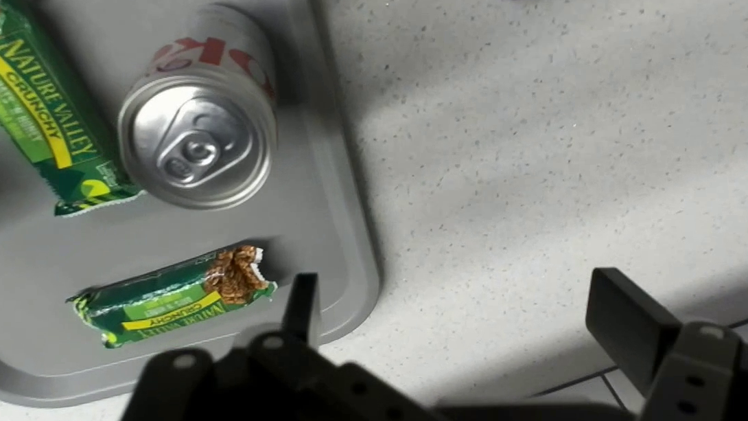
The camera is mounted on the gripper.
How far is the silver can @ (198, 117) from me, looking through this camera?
17.5 cm
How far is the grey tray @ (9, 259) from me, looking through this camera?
31.9 cm
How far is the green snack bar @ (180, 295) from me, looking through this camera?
32.4 cm
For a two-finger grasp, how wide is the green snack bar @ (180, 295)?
4.2 cm
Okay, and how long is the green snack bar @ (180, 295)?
12.0 cm
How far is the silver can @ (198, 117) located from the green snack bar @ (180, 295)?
17.9 cm
